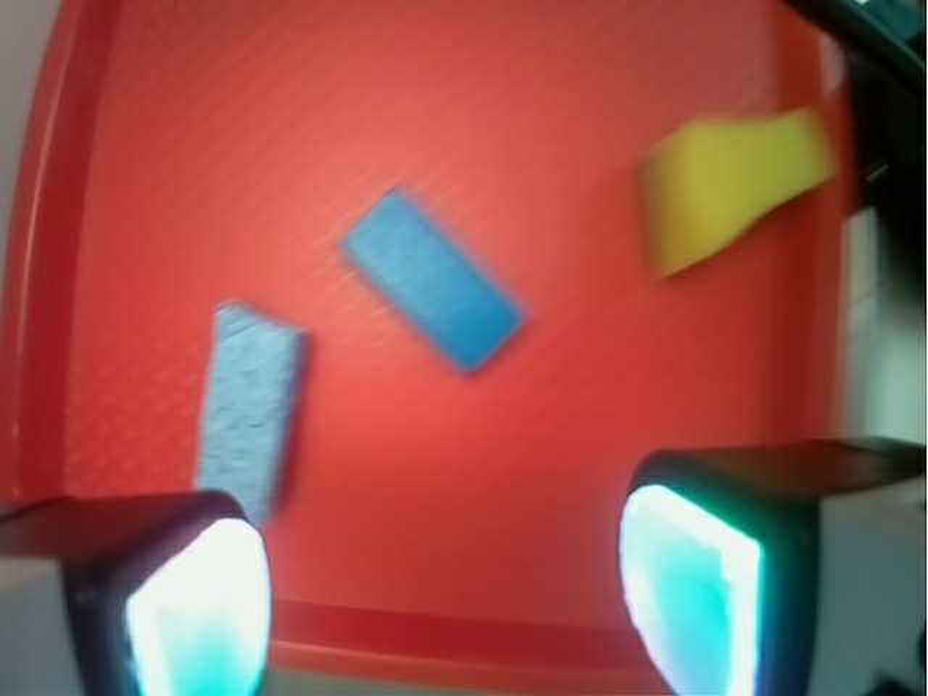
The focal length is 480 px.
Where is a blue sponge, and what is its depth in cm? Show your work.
Location: (258, 354)
Opposite edges: (205, 409), (291, 420)
Apparent size = √((291 − 205)² + (420 − 409)²) = 87 px
Actual size ≈ 2.7 cm
Distance from the camera = focal length × actual size / apparent size = 480 × 2.7 / 87 = 14.9 cm
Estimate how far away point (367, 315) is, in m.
0.169
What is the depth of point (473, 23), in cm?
16.8
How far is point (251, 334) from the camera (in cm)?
14.8
